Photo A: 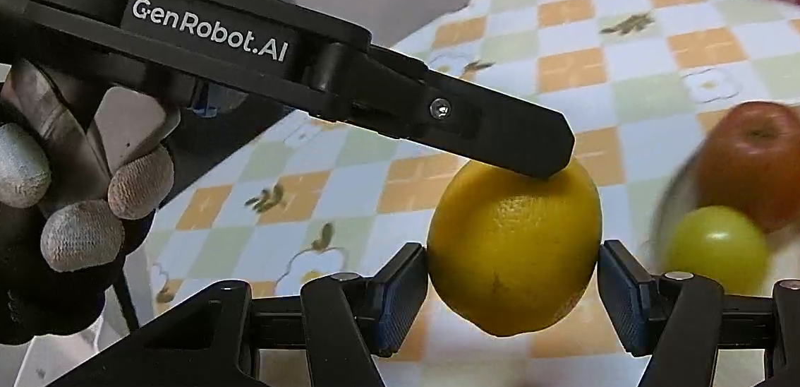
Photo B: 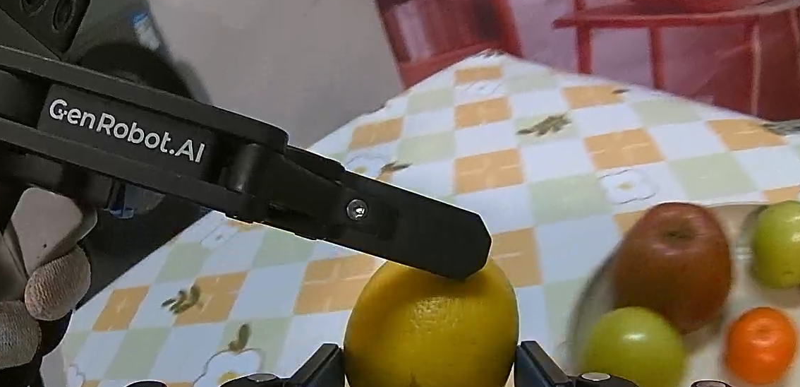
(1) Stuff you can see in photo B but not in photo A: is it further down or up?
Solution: up
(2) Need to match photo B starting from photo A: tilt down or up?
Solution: up
